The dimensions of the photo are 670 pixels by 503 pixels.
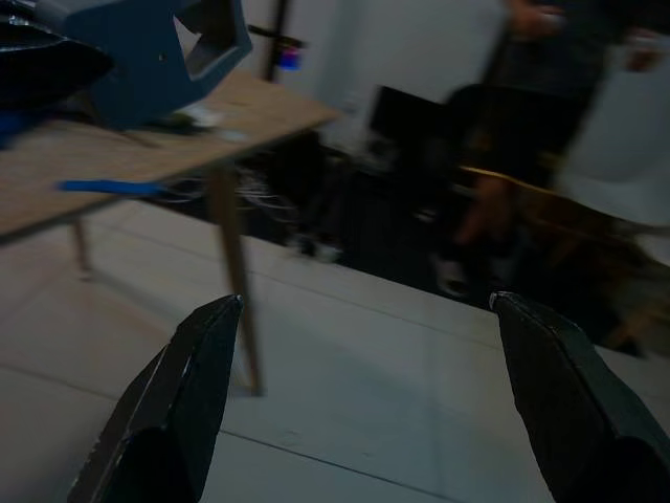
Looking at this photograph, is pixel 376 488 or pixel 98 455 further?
pixel 376 488

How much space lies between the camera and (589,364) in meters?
0.08

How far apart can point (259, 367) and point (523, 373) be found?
36.80 inches

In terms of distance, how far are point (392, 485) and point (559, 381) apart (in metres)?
0.93

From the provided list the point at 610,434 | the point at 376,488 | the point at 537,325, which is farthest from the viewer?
the point at 376,488

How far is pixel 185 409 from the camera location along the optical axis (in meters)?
0.07

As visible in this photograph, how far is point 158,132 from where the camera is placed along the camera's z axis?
1.585 ft

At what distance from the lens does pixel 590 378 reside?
0.07 meters

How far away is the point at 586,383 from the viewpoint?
0.07 metres

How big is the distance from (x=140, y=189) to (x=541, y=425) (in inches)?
15.98

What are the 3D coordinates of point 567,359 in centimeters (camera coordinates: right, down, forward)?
(4.2, 2.0, 7.7)

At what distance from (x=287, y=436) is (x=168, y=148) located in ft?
2.23

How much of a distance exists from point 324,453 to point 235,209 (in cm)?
54.3

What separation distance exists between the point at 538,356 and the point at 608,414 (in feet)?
0.06

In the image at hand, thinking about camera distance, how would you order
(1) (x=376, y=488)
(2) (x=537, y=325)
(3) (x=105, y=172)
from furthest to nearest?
(1) (x=376, y=488) > (3) (x=105, y=172) > (2) (x=537, y=325)

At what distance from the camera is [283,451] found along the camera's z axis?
0.88 meters

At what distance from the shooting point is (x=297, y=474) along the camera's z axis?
0.85m

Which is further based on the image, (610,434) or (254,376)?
(254,376)

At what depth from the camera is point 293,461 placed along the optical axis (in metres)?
0.87

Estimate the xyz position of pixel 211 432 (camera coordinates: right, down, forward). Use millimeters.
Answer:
(-25, 37, 85)

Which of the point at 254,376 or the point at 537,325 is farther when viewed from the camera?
the point at 254,376

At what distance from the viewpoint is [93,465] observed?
0.215ft

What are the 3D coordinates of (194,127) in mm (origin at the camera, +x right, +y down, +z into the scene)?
(-176, -149, 527)
